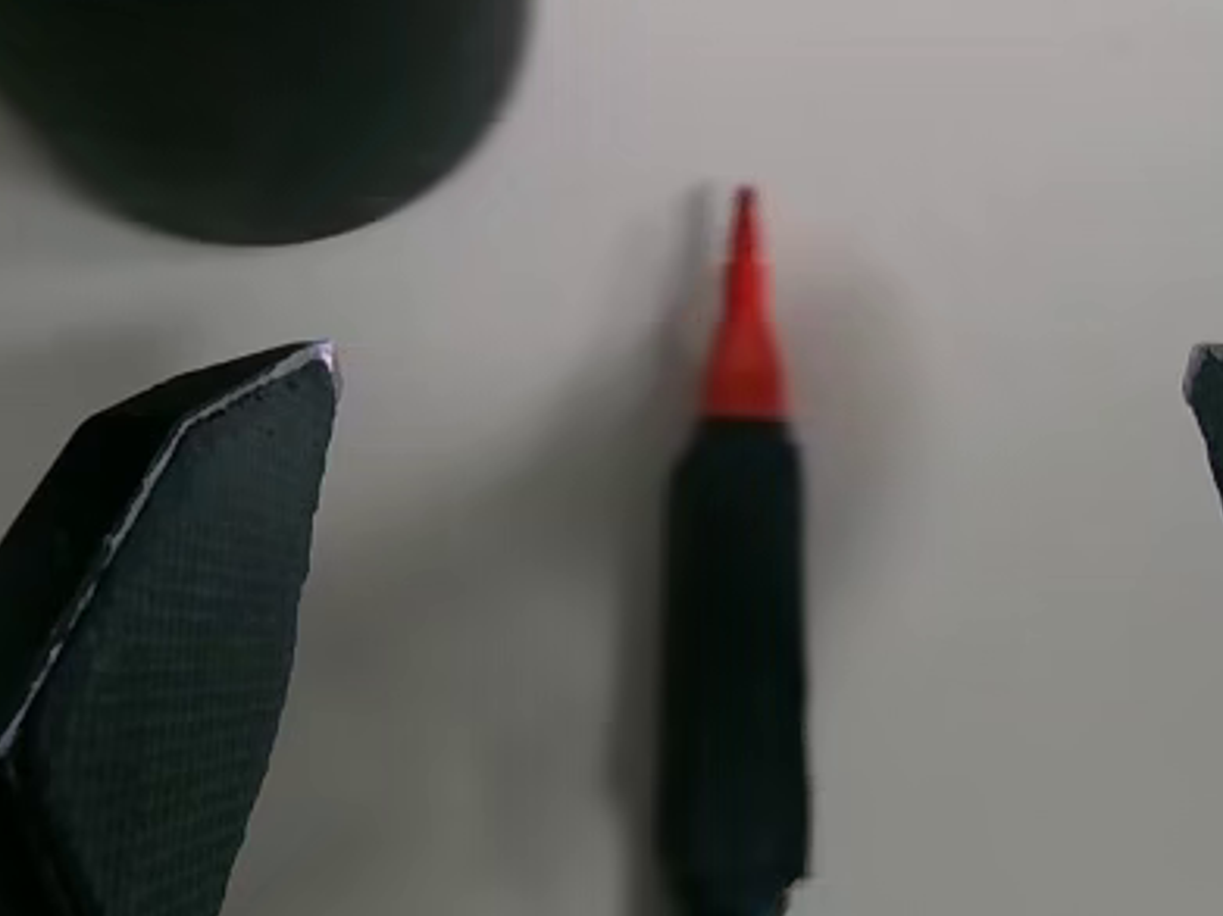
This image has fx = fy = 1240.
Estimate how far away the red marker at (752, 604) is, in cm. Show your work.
Actual span ≈ 1.4 cm
Opposite edges: (661, 604), (802, 604)
Span in pixels = 802 - 661 = 141 px
Distance = focal length · actual span / span in pixels = 1240 · 1.4 / 141 = 12.3 cm
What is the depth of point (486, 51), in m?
0.123
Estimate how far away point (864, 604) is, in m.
0.127
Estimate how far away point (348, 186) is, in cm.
12.6
